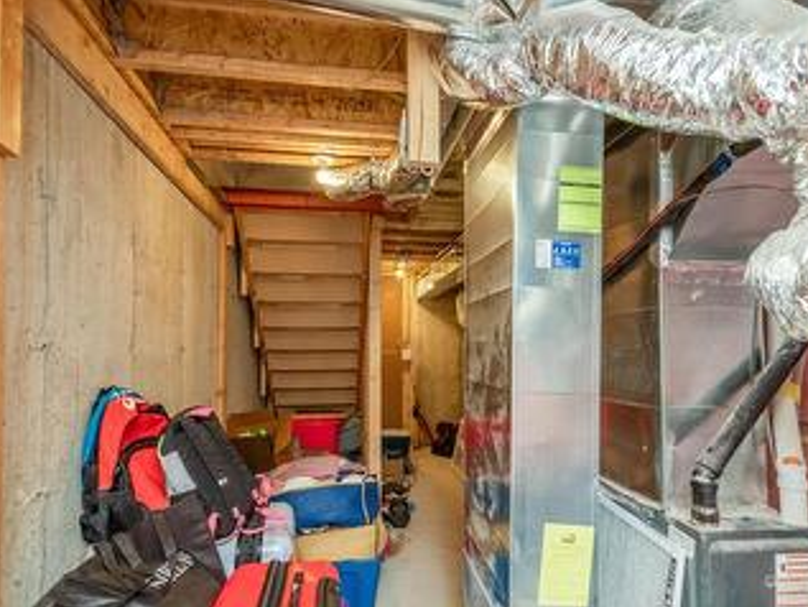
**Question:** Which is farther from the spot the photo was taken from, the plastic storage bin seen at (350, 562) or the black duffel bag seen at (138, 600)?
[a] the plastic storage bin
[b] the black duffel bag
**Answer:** [a] the plastic storage bin

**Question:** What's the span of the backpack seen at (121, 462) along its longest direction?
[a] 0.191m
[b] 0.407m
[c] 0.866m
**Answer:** [b] 0.407m

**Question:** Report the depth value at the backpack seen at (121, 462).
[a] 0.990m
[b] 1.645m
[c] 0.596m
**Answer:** [b] 1.645m

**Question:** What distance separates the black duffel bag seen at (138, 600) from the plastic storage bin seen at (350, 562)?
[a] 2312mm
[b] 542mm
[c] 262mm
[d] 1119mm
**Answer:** [d] 1119mm

